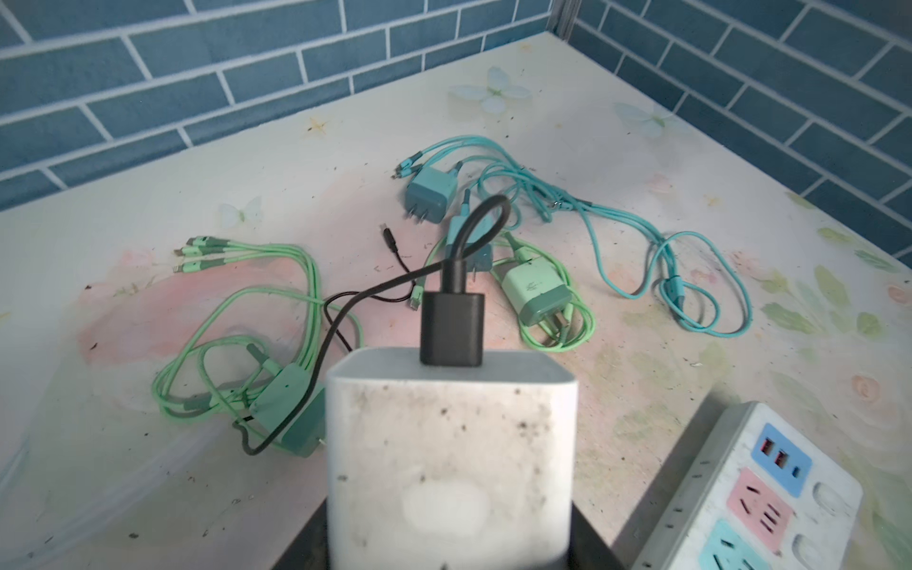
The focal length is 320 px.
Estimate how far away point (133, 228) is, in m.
0.299
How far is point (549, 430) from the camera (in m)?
0.062
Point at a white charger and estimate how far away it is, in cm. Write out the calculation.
Location: (452, 445)
Edges: (327, 458), (574, 458)
Size in the image = 574 − 327 = 247 px
True size ≈ 5.0 cm
Distance = focal length × true size ÷ size in the image = 320 × 5.0 ÷ 247 = 6.5 cm
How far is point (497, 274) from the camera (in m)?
0.308
